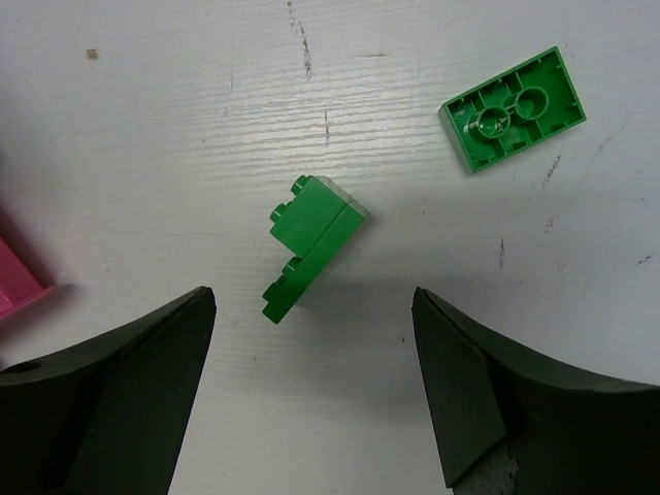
**How far into the scene is the spot at pixel (88, 270), counting from the camera in meters? Format: JSON**
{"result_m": 0.230}

**Which has the larger distance to the camera, the spot at pixel (129, 320) or the spot at pixel (440, 89)? Format: JSON**
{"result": "spot at pixel (129, 320)"}

**Tell me how far it is between the spot at pixel (584, 210) and the spot at pixel (129, 320). I need it in meters. Format: JSON**
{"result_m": 0.246}

**How far is the spot at pixel (597, 277) from where the picture was taken in meters? Format: JSON**
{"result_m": 0.191}

**What's the z-distance of the spot at pixel (566, 296) from the camera in meters? Format: JSON**
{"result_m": 0.194}

